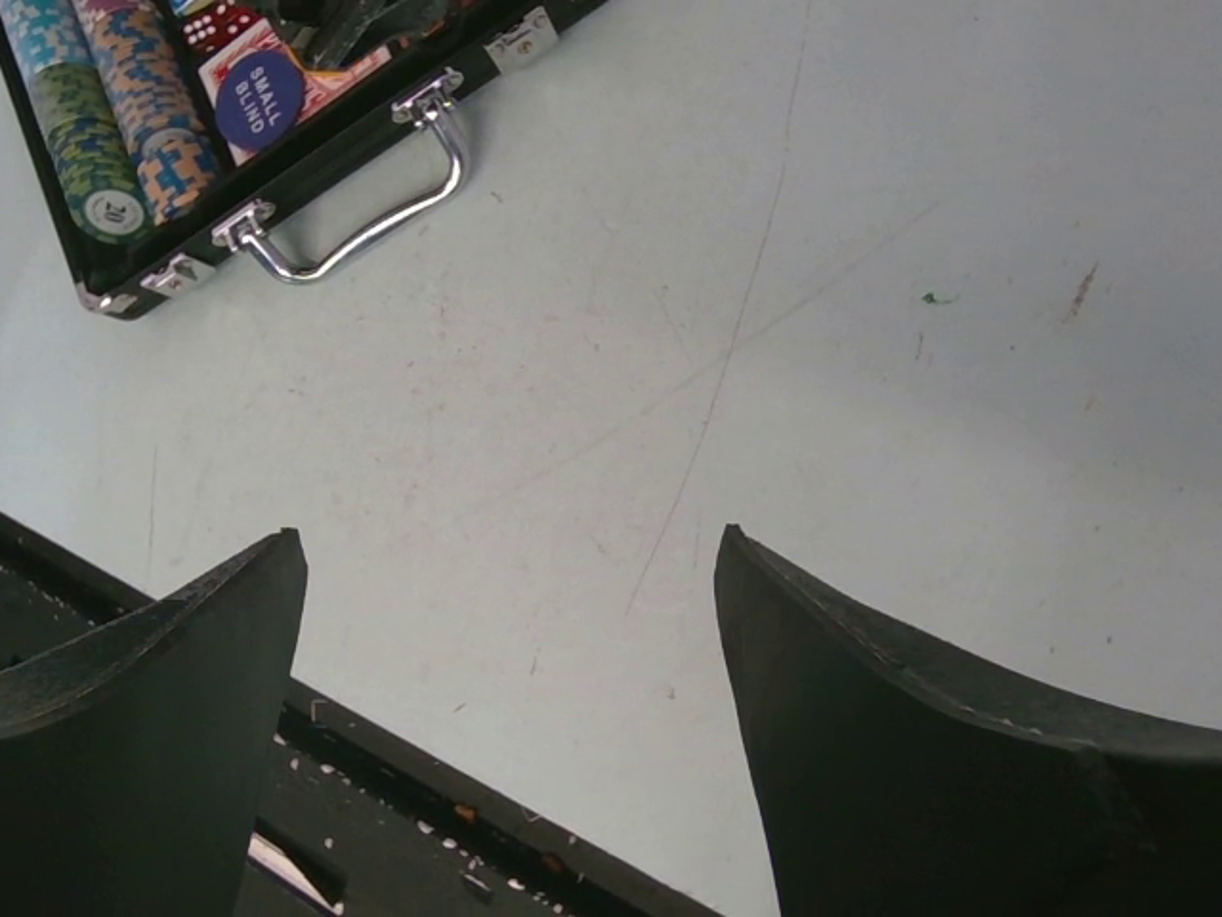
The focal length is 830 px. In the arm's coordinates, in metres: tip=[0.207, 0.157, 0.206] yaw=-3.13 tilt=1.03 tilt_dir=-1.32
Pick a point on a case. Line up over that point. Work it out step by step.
Case: pixel (314, 161)
Where the gripper would land: (684, 541)
Offset right in the image ≈ -0.156 m
Offset up in the image ≈ 0.167 m
Image right, in the arm's axes = (cos(yaw), sin(yaw)) = (cos(-3.13), sin(-3.13)) = (-1.000, -0.012)
Image up, in the arm's axes = (-sin(yaw), cos(yaw)) = (0.012, -1.000)
Move = offset right × image right + offset up × image up = -0.156 × (-1.000, -0.012) + 0.167 × (0.012, -1.000) = (0.158, -0.165) m
Target = tip + move = (0.207, 0.157) + (0.158, -0.165) = (0.365, -0.008) m
Distance to move = √(0.158² + (-0.165)²) = 0.228 m
Lined up before moving (within 0.02 m)? 0.228 ≥ 0.02, so no
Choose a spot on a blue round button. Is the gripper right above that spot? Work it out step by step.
Blue round button: pixel (262, 86)
Where the gripper would land: (684, 541)
Offset right in the image ≈ -0.187 m
Offset up in the image ≈ 0.209 m
Image right, in the arm's axes = (cos(yaw), sin(yaw)) = (cos(-3.13), sin(-3.13)) = (-1.000, -0.012)
Image up, in the arm's axes = (-sin(yaw), cos(yaw)) = (0.012, -1.000)
Move = offset right × image right + offset up × image up = -0.187 × (-1.000, -0.012) + 0.209 × (0.012, -1.000) = (0.190, -0.207) m
Target = tip + move = (0.207, 0.157) + (0.190, -0.207) = (0.397, -0.050) m
Distance to move = √(0.190² + (-0.207)²) = 0.281 m
Lined up (within 0.02 m)? 0.281 ≥ 0.02, so no
